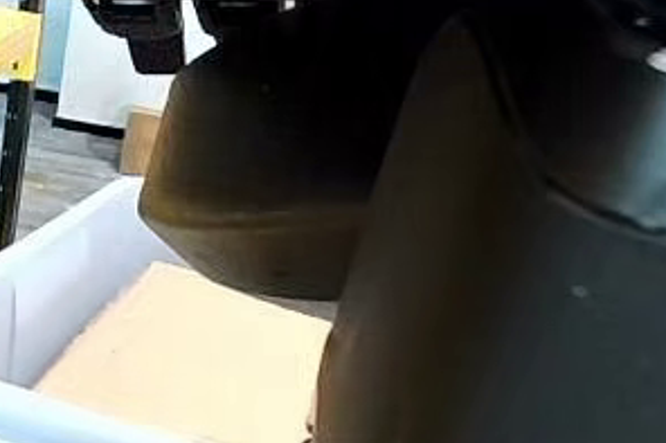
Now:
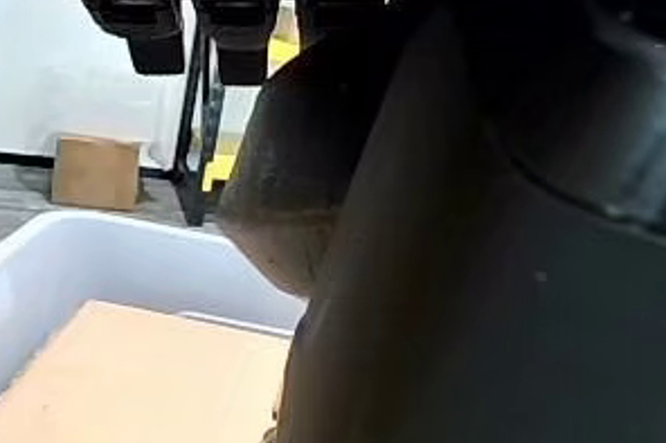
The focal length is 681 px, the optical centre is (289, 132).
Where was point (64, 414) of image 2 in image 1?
[131, 359]
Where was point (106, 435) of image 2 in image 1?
[168, 380]
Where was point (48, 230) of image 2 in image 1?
[117, 197]
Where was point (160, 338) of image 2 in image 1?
[220, 300]
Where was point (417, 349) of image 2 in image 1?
on the gripper
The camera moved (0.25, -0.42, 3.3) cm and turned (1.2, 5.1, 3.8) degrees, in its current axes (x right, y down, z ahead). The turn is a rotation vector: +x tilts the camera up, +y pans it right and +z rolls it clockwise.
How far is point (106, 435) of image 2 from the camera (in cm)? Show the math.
Same point in image 1: (168, 380)
Lens distortion: small
Corrected for the turn = (168, 380) rotated by (-1.2, -5.1, -3.8) degrees = (121, 411)
Parallax in y = 411 - 435 = -24 px
Pixels from centre = 411 - 132 = 279 px
Depth = (focal length * move down - pixels from centre * move ahead) / parallax = (681 * (-0.42) - 279 * 3.3) / (-24) = (-286.02 - 920.7) / (-24) = -1206.72 / (-24) = 50.3 cm
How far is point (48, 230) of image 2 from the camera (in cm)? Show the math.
Same point in image 1: (117, 197)
Lens distortion: small
Corrected for the turn = (117, 197) rotated by (-1.2, -5.1, -3.8) degrees = (56, 227)
Parallax in x = 56 - 48 = 8 px, too small to triangulate
Depth ~ 66.6 cm
